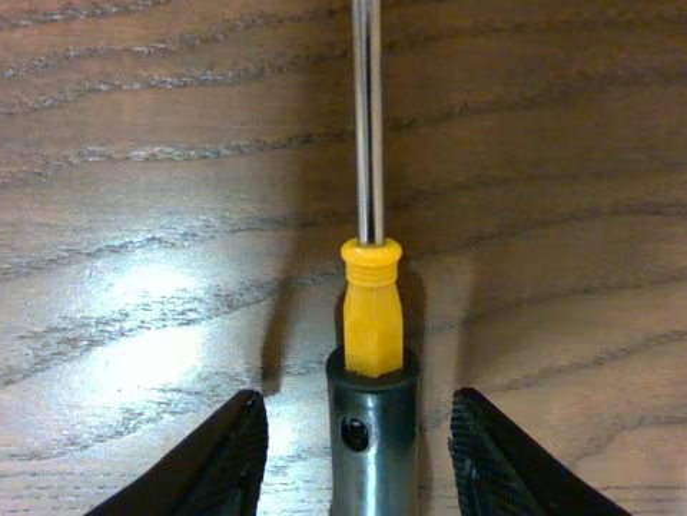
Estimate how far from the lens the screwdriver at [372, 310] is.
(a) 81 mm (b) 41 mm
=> a
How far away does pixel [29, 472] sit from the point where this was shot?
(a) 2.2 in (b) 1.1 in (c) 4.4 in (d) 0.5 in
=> c
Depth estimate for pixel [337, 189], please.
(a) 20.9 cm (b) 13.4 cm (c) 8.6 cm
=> c
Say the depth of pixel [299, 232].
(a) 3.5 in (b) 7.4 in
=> a
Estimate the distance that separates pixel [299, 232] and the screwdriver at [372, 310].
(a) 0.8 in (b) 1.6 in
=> a
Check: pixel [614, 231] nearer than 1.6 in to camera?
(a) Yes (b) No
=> b
